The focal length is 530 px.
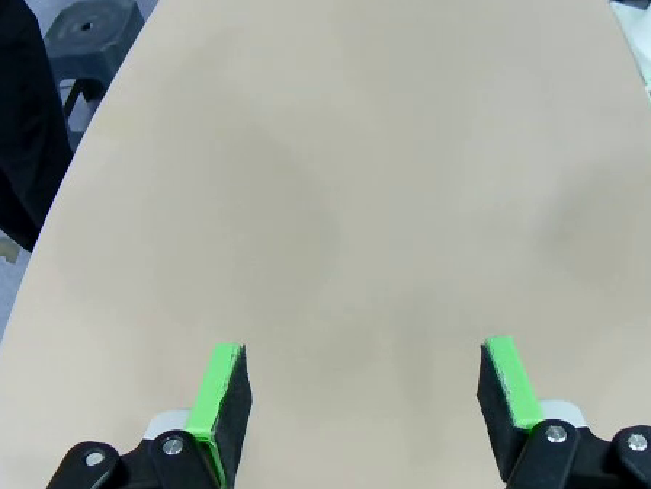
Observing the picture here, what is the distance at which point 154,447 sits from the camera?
0.321 ft

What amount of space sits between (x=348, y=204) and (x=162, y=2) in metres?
0.382

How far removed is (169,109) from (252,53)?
112 millimetres

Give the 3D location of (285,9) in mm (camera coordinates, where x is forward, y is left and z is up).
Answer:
(575, 50, 273)

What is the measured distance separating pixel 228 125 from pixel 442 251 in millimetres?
228

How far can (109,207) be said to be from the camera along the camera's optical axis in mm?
435

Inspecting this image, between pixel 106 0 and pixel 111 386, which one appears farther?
pixel 106 0

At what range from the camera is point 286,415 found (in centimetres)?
34.9

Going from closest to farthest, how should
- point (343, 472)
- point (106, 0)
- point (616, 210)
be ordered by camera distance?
1. point (343, 472)
2. point (616, 210)
3. point (106, 0)

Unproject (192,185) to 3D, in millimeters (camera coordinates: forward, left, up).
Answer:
(446, 116, 50)

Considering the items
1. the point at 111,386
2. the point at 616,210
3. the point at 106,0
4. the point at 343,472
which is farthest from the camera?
the point at 106,0

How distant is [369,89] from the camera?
1.659ft

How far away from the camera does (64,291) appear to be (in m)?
0.394

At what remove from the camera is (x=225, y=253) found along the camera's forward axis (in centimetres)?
41.2

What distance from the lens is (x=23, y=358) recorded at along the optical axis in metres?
0.364

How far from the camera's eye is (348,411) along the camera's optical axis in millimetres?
351

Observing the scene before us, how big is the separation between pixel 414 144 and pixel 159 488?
1.371 ft

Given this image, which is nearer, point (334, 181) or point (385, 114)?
point (334, 181)

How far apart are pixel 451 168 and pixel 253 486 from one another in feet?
1.013

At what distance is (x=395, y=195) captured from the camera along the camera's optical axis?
442 millimetres

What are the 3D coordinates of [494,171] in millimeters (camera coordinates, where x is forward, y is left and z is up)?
(455, -152, 66)

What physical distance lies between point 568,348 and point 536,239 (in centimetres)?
9.9

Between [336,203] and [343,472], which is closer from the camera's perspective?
[343,472]
